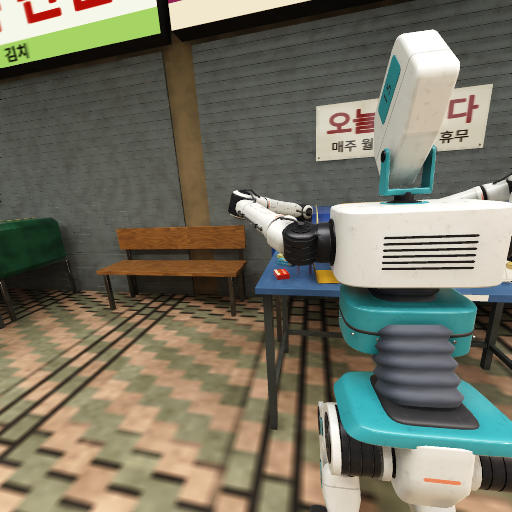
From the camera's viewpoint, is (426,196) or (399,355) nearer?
(399,355)

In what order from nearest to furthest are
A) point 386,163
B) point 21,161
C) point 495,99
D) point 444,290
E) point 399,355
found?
1. point 399,355
2. point 386,163
3. point 444,290
4. point 495,99
5. point 21,161

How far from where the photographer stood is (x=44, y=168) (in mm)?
2953

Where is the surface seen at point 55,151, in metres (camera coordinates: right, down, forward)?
(-2.284, -1.190, 2.869)

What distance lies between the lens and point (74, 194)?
2959 millimetres

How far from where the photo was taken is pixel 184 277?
2942mm

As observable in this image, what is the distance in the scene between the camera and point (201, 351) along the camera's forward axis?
6.275ft

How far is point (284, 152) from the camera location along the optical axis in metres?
2.349

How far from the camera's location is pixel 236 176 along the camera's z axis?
250.2cm

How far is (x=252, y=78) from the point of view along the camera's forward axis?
7.378 feet

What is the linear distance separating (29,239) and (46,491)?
253.0cm

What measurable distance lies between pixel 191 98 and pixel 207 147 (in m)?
0.470

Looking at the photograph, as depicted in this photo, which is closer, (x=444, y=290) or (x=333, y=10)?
(x=444, y=290)

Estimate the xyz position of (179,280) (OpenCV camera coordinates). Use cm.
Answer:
(-90.4, 29.0, 297.7)

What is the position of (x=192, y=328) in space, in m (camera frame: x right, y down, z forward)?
(-0.565, 0.646, 2.243)

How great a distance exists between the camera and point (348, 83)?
6.893ft

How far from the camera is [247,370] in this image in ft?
5.521

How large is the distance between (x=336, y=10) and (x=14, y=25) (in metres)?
2.999

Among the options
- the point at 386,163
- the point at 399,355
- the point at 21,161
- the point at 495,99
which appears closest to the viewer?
the point at 399,355

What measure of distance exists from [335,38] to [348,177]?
1098 millimetres

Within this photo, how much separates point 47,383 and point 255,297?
5.979 feet

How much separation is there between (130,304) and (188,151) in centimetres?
177.7
